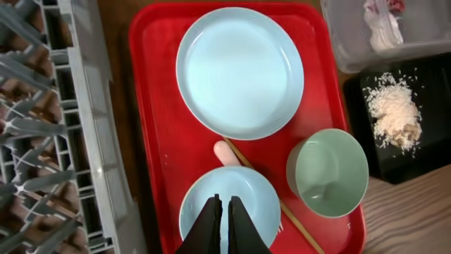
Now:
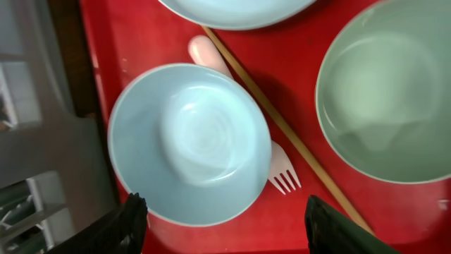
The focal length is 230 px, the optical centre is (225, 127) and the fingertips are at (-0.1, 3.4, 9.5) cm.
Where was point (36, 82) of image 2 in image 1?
[121, 182]
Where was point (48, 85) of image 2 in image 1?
[124, 182]
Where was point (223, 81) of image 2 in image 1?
[242, 170]
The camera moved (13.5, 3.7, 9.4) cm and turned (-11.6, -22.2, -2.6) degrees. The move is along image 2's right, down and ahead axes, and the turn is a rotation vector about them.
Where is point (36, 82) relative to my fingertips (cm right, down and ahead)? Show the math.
In image 1: (121, 182)
Lens distortion: small
Corrected for the turn = (121, 182) rotated by (11.6, 22.2, 2.6) degrees = (217, 129)
Disparity in x = 217 − 36 = 181 px
Pixels from centre = 217 − 225 = -8 px
Depth = (focal length × move right − pixels from centre × move ahead) / disparity = (230 × 13.5 − (-8) × 9.4) / 181 = (3105 − (-75.2)) / 181 = 3180.2 / 181 = 17.6 cm
Right of the camera ≈ -14.8 cm
Down from the camera ≈ -3.5 cm
From the fingertips = (right, down, depth) − fingertips = (-14.8, -3.5, 17.6) − (-0.1, 3.4, 9.5) = (-14.7, -6.9, 8.1) cm
Between the fingers? no
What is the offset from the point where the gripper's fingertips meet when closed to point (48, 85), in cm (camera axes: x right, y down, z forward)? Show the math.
In image 1: (124, 182)
Lens distortion: small
Corrected for the turn = (124, 182) rotated by (11.6, 22.2, 2.6) degrees = (219, 129)
Disparity in x = 219 − 48 = 171 px
Pixels from centre = 219 − 225 = -6 px
Depth = (focal length × move right − pixels from centre × move ahead) / disparity = (230 × 13.5 − (-6) × 9.4) / 171 = (3105 − (-56.4)) / 171 = 3161.4 / 171 = 18.5 cm
Right of the camera ≈ -14.5 cm
Down from the camera ≈ -3.5 cm
From the fingertips = (right, down, depth) − fingertips = (-14.5, -3.5, 18.5) − (-0.1, 3.4, 9.5) = (-14.4, -6.9, 9.0) cm
Between the fingers? no
